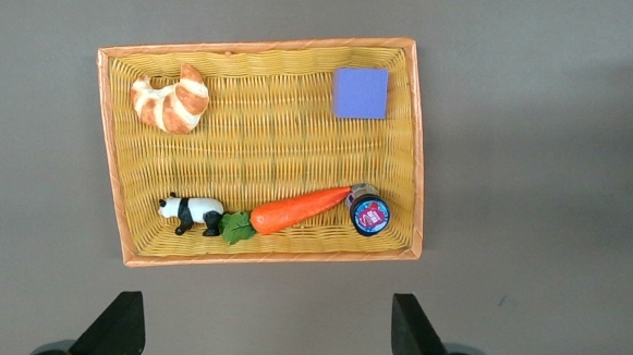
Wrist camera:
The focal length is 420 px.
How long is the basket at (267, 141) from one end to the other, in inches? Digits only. 15.6
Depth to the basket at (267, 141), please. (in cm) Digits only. 59.1
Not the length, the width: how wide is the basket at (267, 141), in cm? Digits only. 27.9
